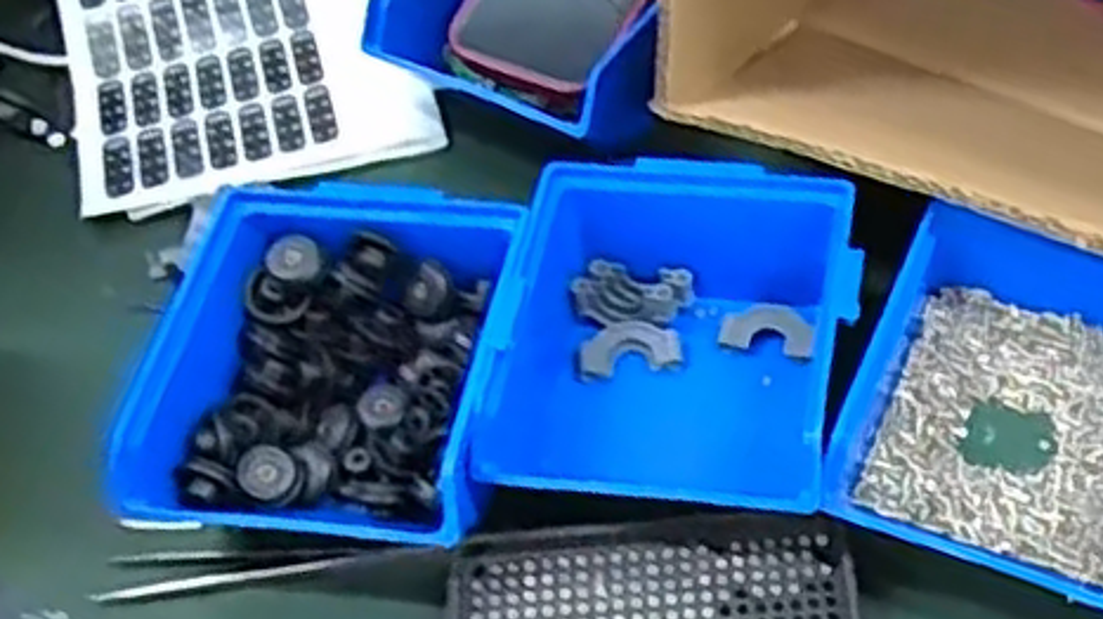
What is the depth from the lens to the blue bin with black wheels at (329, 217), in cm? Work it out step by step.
Edge pixels: (120, 523), (525, 211)
True size across the line of sight ≈ 18.4 cm
Apparent size = √((525 − 120)² + (523 − 211)²) = 511 px
Focal length ≈ 1330 px
Distance from the camera = focal length × true size / apparent size = 1330 × 18.4 / 511 = 47.9 cm
